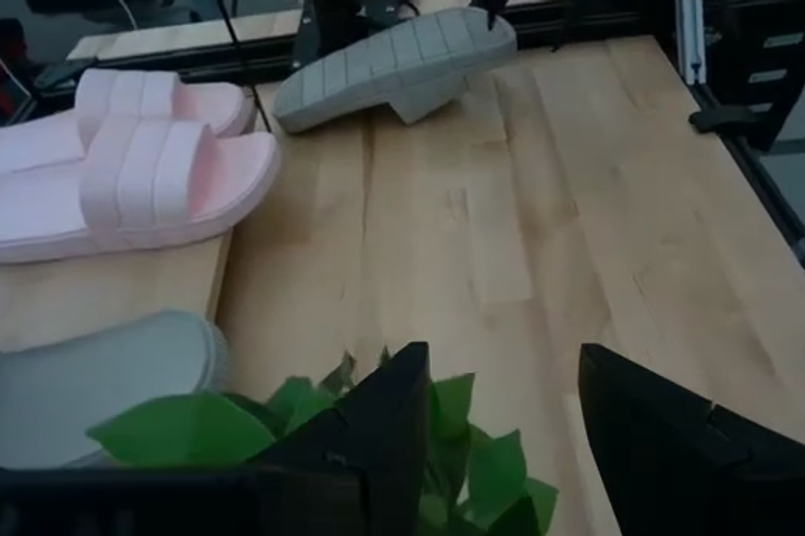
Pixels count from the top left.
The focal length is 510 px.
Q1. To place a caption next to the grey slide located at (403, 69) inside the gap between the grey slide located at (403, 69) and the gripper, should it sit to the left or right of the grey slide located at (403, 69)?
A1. right

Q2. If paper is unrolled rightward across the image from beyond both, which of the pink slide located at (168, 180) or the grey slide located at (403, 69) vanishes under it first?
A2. the pink slide

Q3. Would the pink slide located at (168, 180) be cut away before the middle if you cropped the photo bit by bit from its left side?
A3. yes

